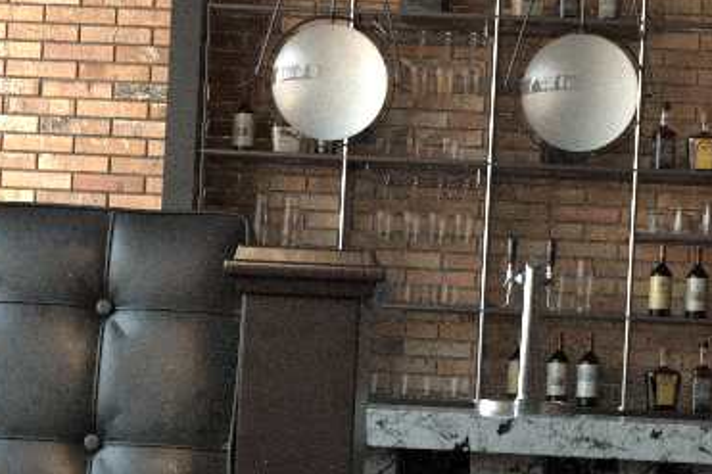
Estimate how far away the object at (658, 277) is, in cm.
675.2
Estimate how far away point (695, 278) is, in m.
6.728
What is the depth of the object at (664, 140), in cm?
674.1
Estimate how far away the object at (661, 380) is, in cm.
674.9
